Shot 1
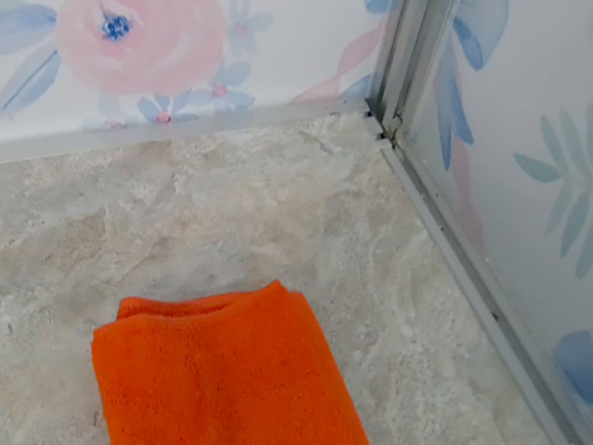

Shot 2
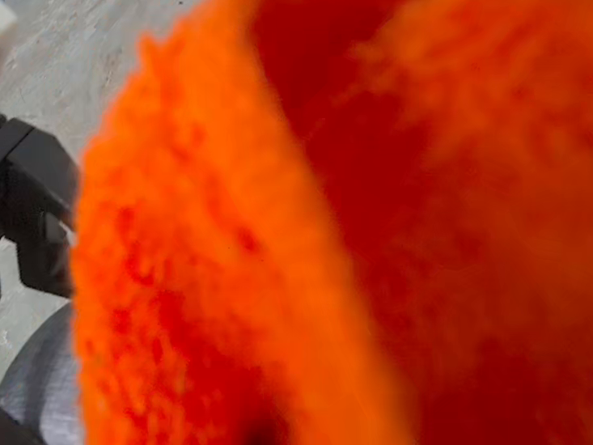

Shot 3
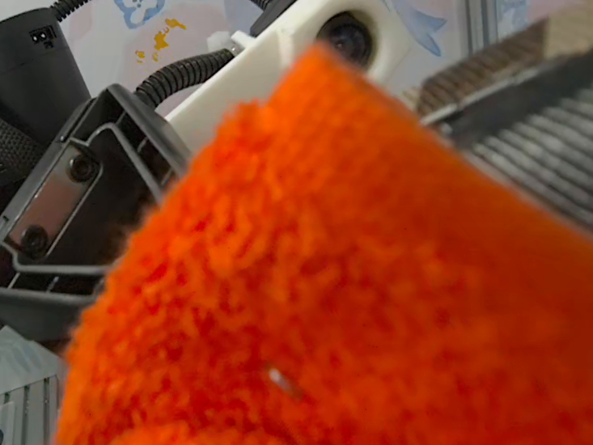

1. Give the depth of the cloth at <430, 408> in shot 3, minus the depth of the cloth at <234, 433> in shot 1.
-256 mm
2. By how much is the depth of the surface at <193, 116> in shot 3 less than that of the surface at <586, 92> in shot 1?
190 mm
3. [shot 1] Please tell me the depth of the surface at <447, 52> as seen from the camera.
~477 mm
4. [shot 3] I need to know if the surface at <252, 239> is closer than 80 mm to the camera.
yep
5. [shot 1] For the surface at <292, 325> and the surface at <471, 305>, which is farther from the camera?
the surface at <471, 305>
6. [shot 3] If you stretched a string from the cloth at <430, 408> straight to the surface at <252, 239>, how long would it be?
~23 mm
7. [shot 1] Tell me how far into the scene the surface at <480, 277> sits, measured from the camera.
~458 mm
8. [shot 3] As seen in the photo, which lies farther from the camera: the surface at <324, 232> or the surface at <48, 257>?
the surface at <48, 257>
